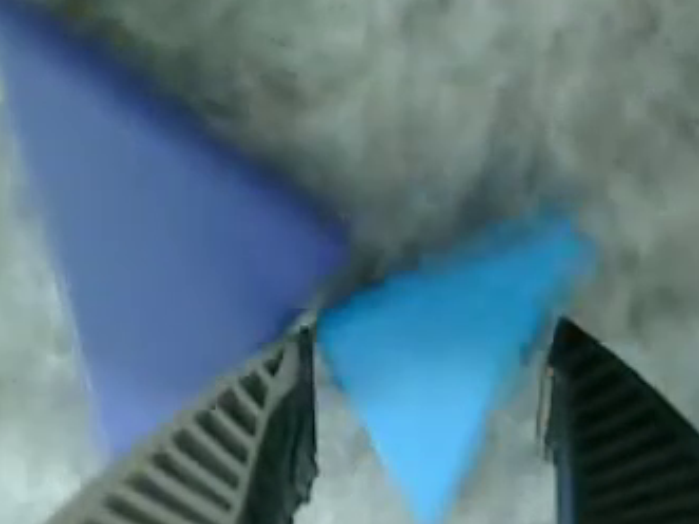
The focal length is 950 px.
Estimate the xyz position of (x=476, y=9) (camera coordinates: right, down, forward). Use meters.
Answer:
(0.015, -0.029, 0.108)

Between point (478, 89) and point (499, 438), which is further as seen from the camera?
point (499, 438)

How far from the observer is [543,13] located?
108 millimetres

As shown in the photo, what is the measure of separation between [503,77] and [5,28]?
0.184 ft

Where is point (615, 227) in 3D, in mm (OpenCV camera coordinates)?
(34, -4, 118)

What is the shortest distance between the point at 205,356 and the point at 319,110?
3.4 centimetres

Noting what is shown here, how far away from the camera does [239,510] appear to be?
9.5cm

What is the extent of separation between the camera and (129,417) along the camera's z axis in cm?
12.8

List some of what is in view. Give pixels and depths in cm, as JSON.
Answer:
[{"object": "light blue triangle", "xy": [448, 334], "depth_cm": 11.6}, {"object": "dark blue triangle", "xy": [142, 229], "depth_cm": 11.6}]

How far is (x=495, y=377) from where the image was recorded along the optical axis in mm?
116

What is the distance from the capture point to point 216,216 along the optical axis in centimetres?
11.4

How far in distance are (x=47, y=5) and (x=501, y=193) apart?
2.27 inches

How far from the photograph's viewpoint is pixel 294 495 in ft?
0.38

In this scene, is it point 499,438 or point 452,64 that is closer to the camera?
point 452,64

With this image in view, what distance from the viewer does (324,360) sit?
0.13 meters

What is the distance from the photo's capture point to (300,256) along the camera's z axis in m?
0.12

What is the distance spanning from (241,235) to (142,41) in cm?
2.5
